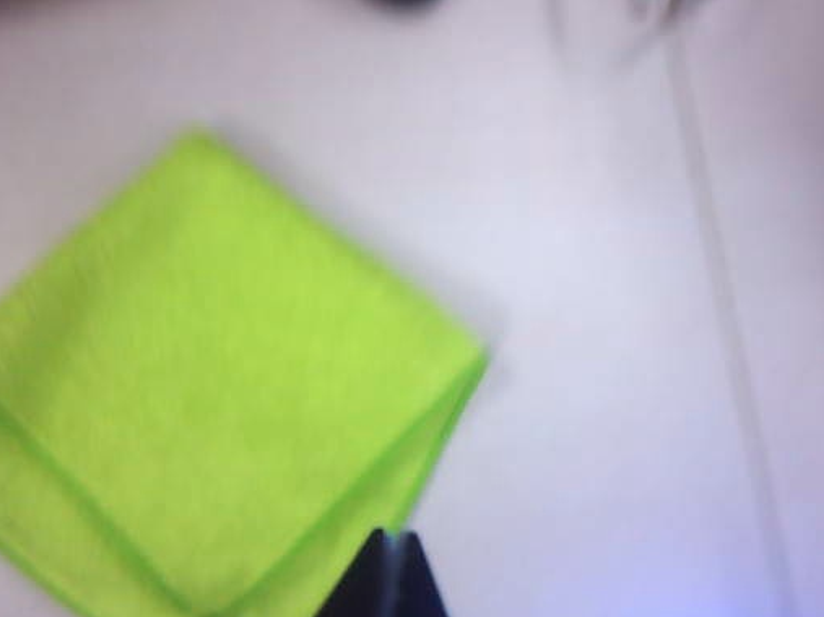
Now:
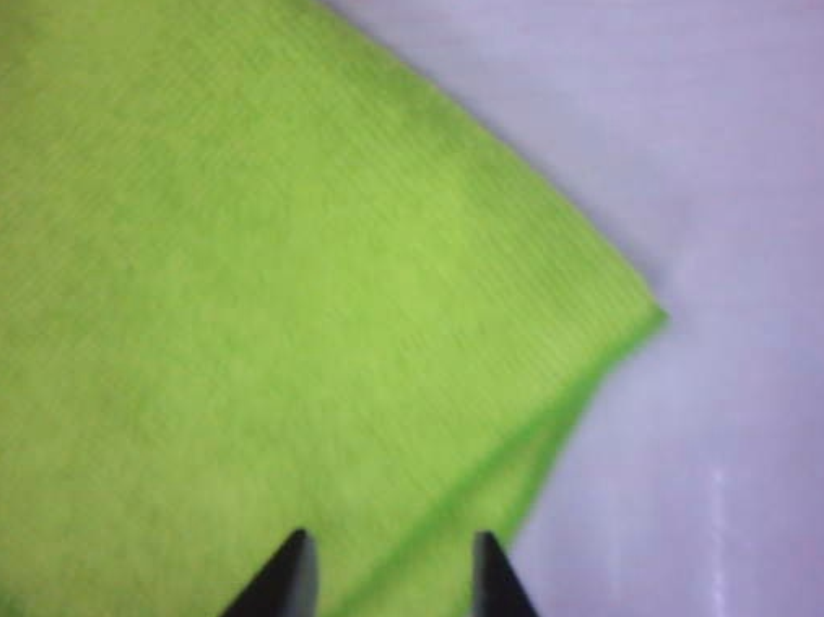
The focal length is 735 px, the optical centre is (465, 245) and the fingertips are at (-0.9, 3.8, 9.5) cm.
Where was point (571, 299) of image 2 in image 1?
[438, 348]
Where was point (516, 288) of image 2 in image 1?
[409, 344]
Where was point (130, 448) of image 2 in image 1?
[199, 436]
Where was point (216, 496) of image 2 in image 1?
[244, 465]
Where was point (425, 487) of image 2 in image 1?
[362, 454]
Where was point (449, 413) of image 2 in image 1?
[375, 413]
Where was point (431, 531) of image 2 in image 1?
[368, 488]
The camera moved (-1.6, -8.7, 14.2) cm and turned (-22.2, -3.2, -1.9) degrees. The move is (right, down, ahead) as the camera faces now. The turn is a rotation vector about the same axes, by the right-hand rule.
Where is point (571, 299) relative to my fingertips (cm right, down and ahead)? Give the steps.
Match in image 1: (438, 348)
Lens distortion: small
With the camera's turn undone = (438, 348) rotated by (22.2, 3.2, 1.9) degrees = (481, 58)
Parallax in y = 58 - 299 = -241 px
Pixels from centre = 58 - 245 = -187 px
Depth = (focal length * move down - pixels from centre * move ahead) / parallax = (735 * (-8.7) - (-187) * 14.2) / (-241) = (-6394.5 - (-2655.4)) / (-241) = -3739.1 / (-241) = 15.5 cm
Right of the camera = (x - centre x) * depth / focal length = (571 - 465) * 15.5 / 735 = 2.2 cm
Down from the camera = (y - centre y) * depth / focal length = (299 - 245) * 15.5 / 735 = 1.1 cm
Offset = (right, down, depth) - fingertips = (2.2, 1.1, 15.5) - (-0.9, 3.8, 9.5) = (3.1, -2.7, 6.0) cm
Between the fingers? no
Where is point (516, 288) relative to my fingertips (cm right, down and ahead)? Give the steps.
Match in image 1: (409, 344)
Lens distortion: small
With the camera's turn undone = (409, 344) rotated by (22.2, 3.2, 1.9) degrees = (451, 53)
Parallax in y = 53 - 288 = -235 px
Pixels from centre = 53 - 245 = -192 px
Depth = (focal length * move down - pixels from centre * move ahead) / parallax = (735 * (-8.7) - (-192) * 14.2) / (-235) = (-6394.5 - (-2726.4)) / (-235) = -3668.1 / (-235) = 15.6 cm
Right of the camera = (x - centre x) * depth / focal length = (516 - 465) * 15.6 / 735 = 1.1 cm
Down from the camera = (y - centre y) * depth / focal length = (288 - 245) * 15.6 / 735 = 0.9 cm
Offset = (right, down, depth) - fingertips = (1.1, 0.9, 15.6) - (-0.9, 3.8, 9.5) = (2.0, -2.9, 6.1) cm
Between the fingers? no
